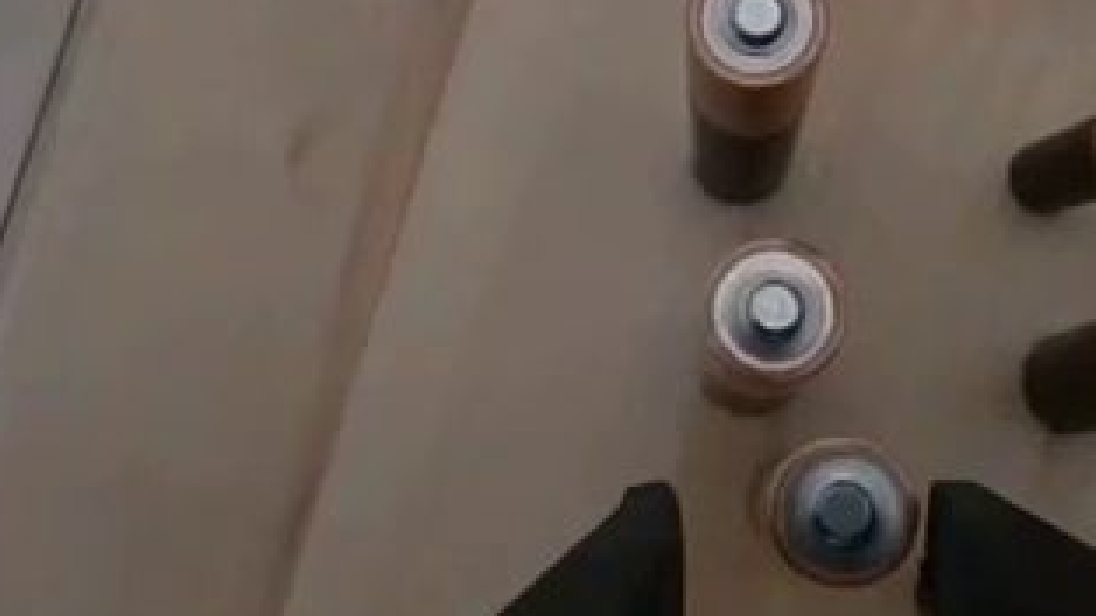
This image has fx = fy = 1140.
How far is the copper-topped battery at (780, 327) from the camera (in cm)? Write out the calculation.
Actual span ≈ 1.2 cm
Edges: (709, 327), (842, 327)
Span in pixels = 842 − 709 = 133 px
Distance from the camera = focal length × actual span / span in pixels = 1140 × 1.2 / 133 = 10.3 cm
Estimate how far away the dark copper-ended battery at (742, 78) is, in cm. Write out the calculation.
Actual span ≈ 1.3 cm
Edges: (688, 78), (814, 78)
Span in pixels = 814 − 688 = 126 px
Distance from the camera = focal length × actual span / span in pixels = 1140 × 1.3 / 126 = 11.8 cm
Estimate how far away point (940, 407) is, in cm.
15.4
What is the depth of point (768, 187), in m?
0.152
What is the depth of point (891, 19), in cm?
16.0
